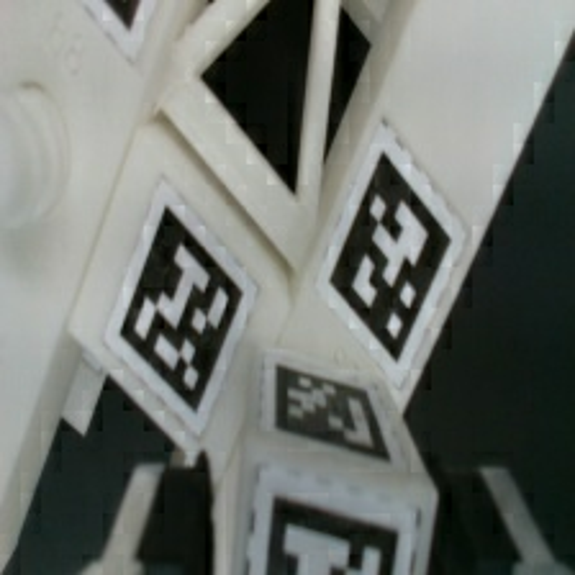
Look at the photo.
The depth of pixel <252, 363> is 8.9 centimetres.
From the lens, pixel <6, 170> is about 6.9 centimetres away.
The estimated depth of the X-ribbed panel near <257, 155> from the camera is 9.5 centimetres.
